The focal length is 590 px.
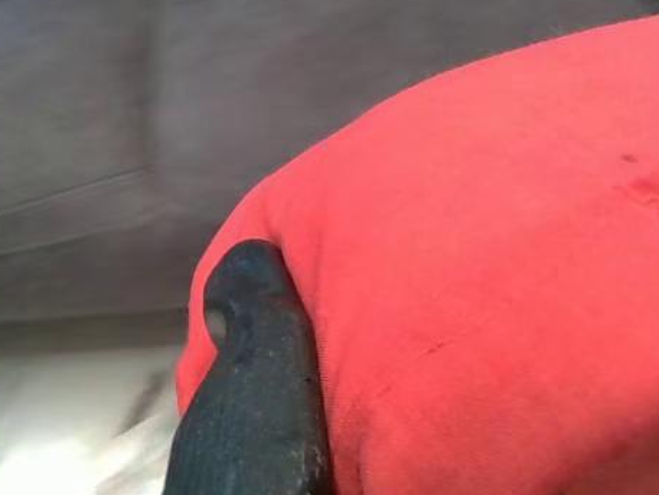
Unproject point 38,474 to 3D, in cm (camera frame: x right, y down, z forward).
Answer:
(-37.9, 29.6, 73.0)

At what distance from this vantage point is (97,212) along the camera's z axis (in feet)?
1.636

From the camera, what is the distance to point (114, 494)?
71.0cm

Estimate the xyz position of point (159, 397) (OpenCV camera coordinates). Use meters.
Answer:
(-0.236, 0.208, 0.793)

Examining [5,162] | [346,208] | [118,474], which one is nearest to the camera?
[346,208]

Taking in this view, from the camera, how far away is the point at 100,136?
0.500 m

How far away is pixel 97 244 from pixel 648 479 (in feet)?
1.650

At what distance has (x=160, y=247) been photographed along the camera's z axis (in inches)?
20.61

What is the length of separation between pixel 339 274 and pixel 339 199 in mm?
13

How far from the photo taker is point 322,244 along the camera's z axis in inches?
2.96

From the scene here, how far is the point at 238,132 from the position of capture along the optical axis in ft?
1.650

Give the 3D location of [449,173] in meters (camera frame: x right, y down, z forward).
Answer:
(0.013, -0.008, 0.068)

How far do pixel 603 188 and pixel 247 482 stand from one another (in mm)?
46

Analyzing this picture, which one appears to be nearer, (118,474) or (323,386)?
(323,386)

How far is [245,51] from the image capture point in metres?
0.534

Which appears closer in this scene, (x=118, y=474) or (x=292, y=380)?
(x=292, y=380)

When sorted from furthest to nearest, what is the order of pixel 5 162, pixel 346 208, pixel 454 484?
pixel 5 162 → pixel 346 208 → pixel 454 484

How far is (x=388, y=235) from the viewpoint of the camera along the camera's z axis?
6.6 centimetres

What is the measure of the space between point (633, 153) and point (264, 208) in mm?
57

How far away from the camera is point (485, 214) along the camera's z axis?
6.3 centimetres

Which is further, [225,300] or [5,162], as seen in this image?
[5,162]

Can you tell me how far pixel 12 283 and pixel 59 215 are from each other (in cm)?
10.4

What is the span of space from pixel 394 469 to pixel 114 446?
79.2cm
